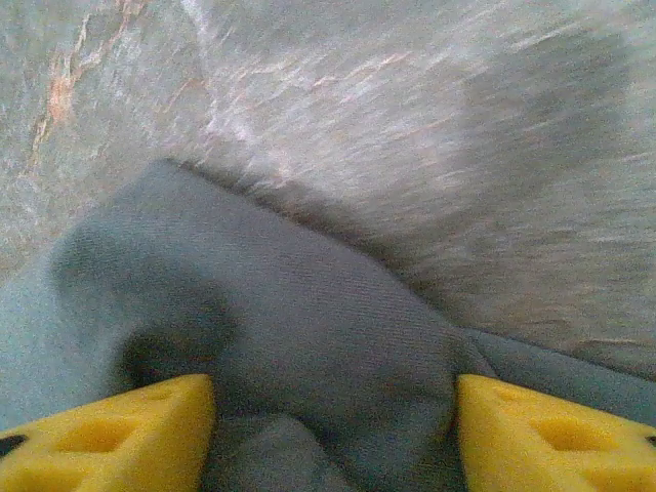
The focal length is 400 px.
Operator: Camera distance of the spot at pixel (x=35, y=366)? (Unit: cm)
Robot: 9.0
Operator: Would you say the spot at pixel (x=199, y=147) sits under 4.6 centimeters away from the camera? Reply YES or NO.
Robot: NO
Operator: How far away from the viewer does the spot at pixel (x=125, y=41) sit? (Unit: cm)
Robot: 11.1
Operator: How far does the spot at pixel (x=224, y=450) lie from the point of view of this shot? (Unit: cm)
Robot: 8.6
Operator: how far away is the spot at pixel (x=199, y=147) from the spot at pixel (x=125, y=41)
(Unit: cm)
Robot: 3.6
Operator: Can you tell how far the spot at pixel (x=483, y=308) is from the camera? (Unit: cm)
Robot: 9.2
